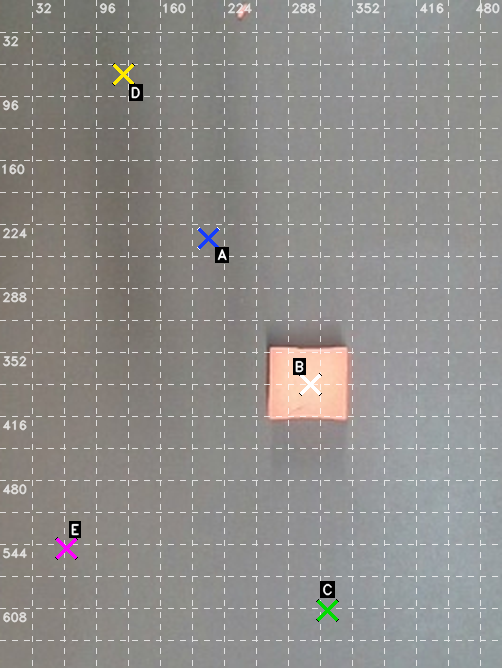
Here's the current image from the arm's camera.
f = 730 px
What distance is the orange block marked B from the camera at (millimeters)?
The camera is 596 millimeters from the orange block marked B.
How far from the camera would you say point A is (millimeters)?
Maybe 677 millimeters.
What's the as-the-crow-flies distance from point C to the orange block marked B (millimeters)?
roughly 201 millimeters
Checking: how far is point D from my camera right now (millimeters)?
707 millimeters or so.
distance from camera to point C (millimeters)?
Looks like 624 millimeters.
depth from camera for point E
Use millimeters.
668 millimeters, roughly.
